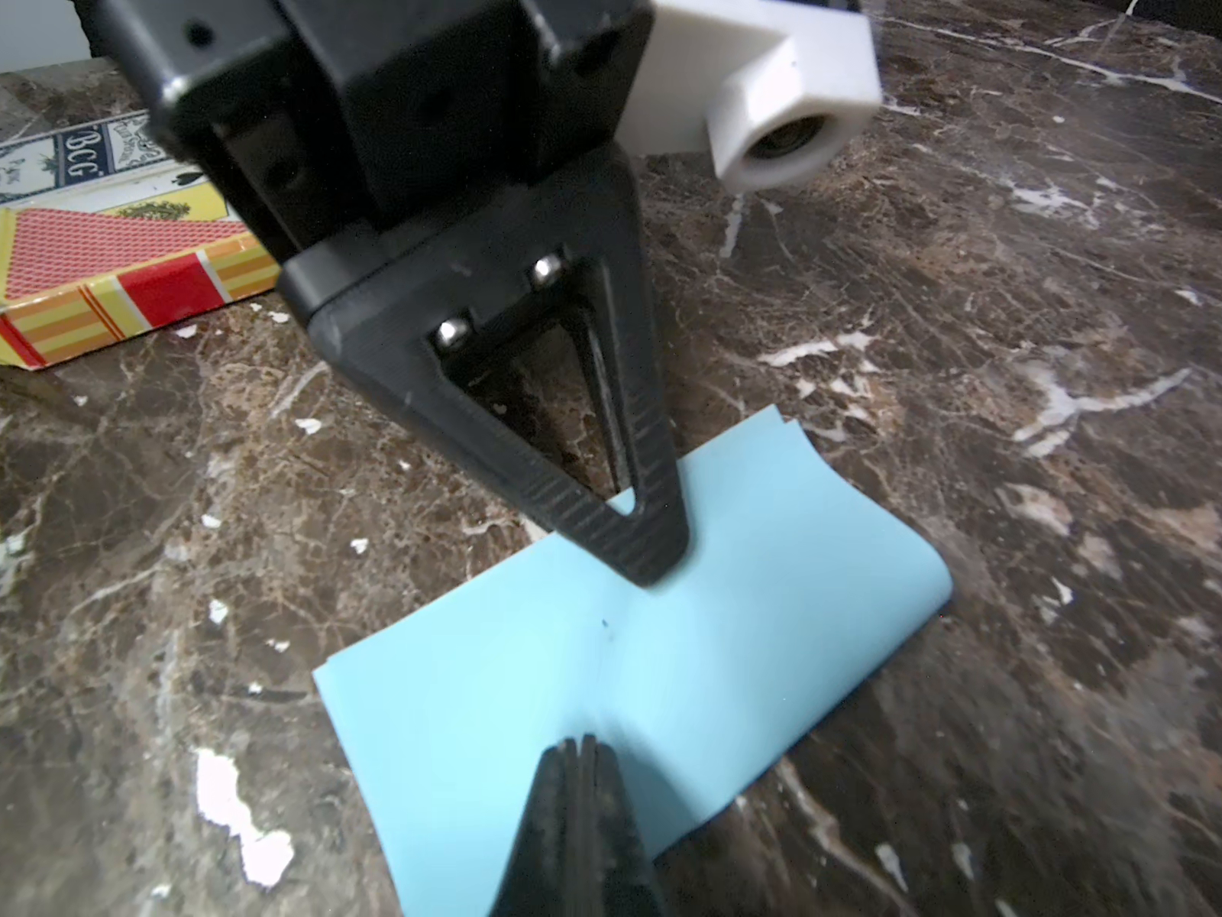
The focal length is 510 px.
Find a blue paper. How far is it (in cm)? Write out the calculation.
Position in the image: (703, 666)
Edge pixels: (374, 824), (901, 523)
Size in pixels = √((901 - 374)² + (824 - 523)²) = 607 px
True size ≈ 13.0 cm
Depth = focal length × true size / size in pixels = 510 × 13.0 / 607 = 10.9 cm
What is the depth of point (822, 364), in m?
0.164
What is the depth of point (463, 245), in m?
0.091
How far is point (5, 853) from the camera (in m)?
0.096
